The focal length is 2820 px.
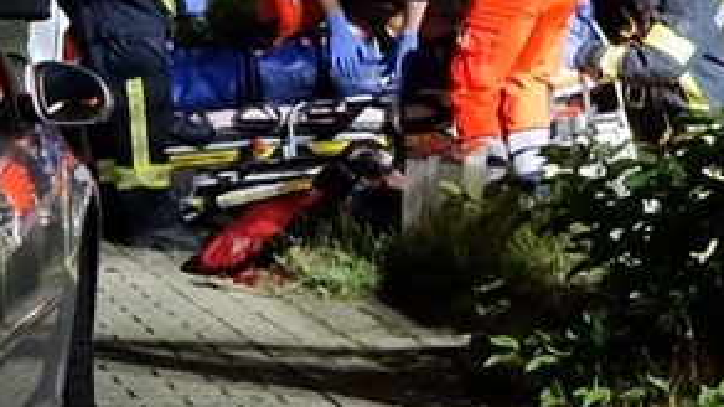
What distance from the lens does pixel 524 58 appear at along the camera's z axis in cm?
1085

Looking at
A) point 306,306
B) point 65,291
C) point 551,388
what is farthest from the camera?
point 306,306

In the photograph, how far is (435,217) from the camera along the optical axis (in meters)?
10.2

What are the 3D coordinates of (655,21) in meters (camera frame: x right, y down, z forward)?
(1.19, -0.74, 11.38)

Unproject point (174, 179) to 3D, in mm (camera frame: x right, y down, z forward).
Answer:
(-747, -94, 11267)

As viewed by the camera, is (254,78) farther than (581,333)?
Yes

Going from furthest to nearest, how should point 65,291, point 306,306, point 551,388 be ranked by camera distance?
1. point 306,306
2. point 551,388
3. point 65,291

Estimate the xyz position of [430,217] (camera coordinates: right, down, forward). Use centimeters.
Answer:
(25, 5, 1024)

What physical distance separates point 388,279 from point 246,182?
4.65 ft

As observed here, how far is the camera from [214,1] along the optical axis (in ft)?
48.3

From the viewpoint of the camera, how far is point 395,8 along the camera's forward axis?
1210 cm

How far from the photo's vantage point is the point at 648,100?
1143 cm

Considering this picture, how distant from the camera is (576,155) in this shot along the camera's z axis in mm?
8736

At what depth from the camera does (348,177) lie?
1092 centimetres

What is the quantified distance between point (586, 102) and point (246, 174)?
1.40 metres

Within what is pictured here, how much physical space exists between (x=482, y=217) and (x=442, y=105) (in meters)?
1.58

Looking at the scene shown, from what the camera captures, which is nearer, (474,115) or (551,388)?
(551,388)

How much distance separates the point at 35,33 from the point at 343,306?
2396 millimetres

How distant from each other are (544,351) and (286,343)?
1.49 m

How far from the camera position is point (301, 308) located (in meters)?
9.98

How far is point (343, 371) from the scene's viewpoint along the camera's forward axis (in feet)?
29.0

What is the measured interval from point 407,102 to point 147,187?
1.09 meters

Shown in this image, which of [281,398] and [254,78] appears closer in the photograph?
[281,398]
